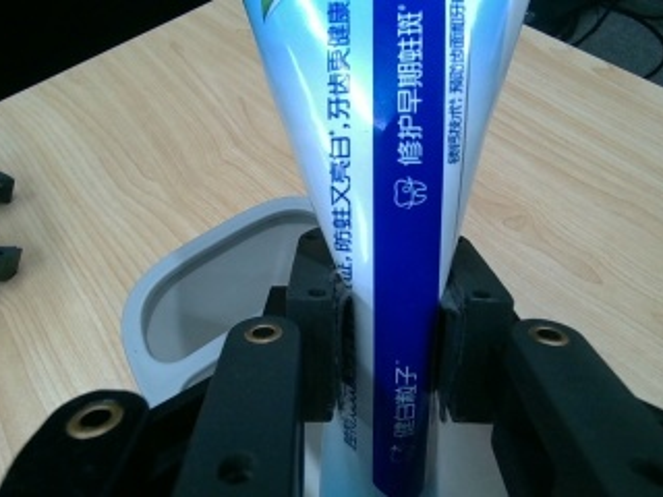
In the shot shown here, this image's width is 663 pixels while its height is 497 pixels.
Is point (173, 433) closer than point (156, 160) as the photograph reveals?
Yes

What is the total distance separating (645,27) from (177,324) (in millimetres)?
1773

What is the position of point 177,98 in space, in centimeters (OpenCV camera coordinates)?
(-12.5, -12.2, 36.8)

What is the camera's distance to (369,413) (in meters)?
0.088

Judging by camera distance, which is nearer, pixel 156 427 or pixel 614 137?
pixel 156 427

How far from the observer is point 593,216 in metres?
0.269

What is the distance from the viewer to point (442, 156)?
78mm

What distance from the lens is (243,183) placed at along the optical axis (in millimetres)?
309

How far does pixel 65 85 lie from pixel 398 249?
0.418m

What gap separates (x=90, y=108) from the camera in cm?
37.3

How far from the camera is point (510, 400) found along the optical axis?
70 mm

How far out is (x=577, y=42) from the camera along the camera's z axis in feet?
4.466

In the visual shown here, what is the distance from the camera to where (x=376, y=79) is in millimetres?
75

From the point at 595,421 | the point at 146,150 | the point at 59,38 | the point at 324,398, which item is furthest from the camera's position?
the point at 59,38

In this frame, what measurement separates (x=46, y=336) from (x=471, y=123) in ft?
0.886

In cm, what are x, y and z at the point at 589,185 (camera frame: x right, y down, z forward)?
(16.5, -4.0, 28.2)

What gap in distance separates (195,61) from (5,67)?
1.018ft

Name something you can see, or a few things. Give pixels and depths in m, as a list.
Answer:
- tube (392, 187): 0.079 m
- grey cup (185, 288): 0.142 m
